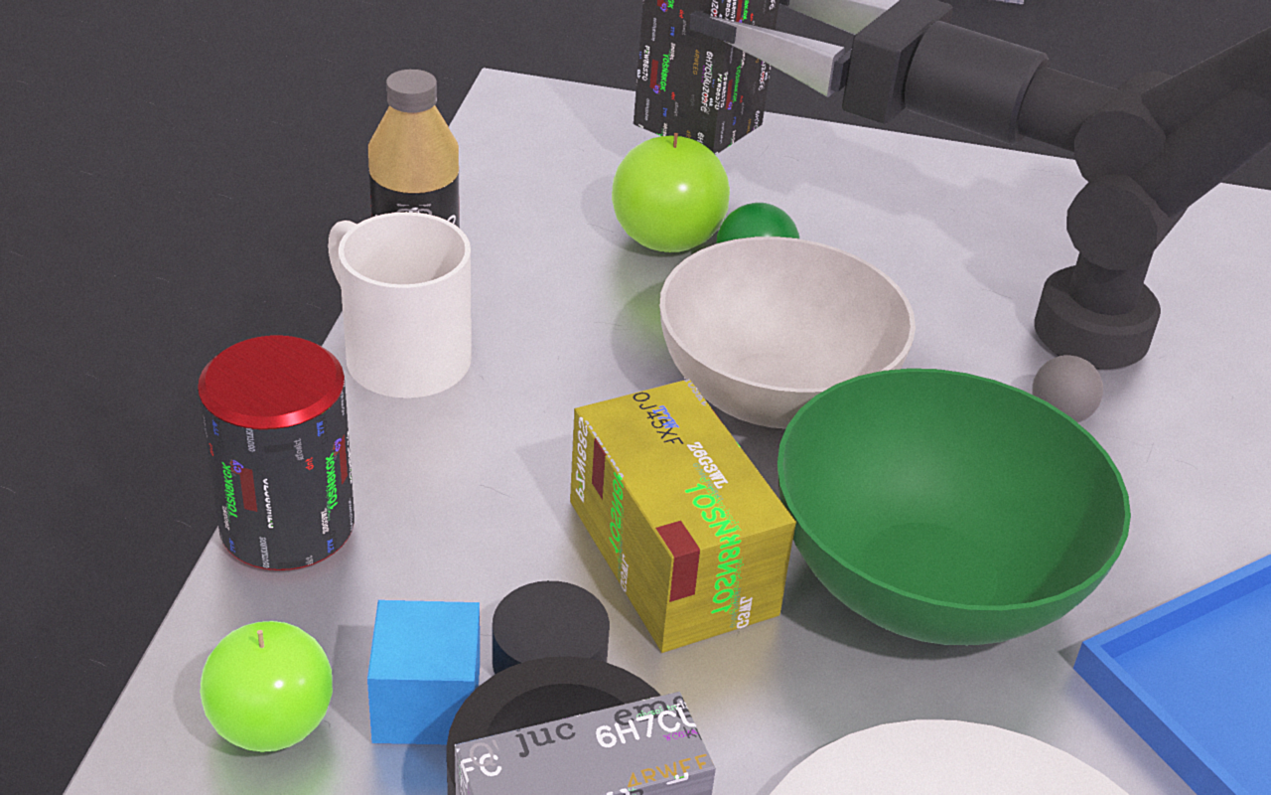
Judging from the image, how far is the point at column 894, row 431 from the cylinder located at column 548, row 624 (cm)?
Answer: 24.6 cm
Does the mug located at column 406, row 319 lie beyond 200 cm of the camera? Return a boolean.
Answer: false
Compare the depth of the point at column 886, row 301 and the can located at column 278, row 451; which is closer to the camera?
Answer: the can located at column 278, row 451
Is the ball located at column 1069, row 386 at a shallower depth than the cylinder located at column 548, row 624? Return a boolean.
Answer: false
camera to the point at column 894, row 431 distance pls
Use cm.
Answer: 94.2 cm
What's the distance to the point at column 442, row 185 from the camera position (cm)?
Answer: 101.2 cm
